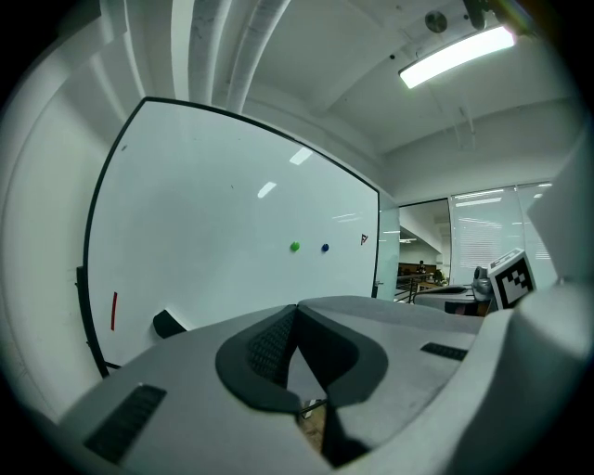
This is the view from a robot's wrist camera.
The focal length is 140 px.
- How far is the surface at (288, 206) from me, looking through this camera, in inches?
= 18.1
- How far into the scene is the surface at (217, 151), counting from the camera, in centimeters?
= 34.4
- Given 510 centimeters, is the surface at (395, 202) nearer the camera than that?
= yep
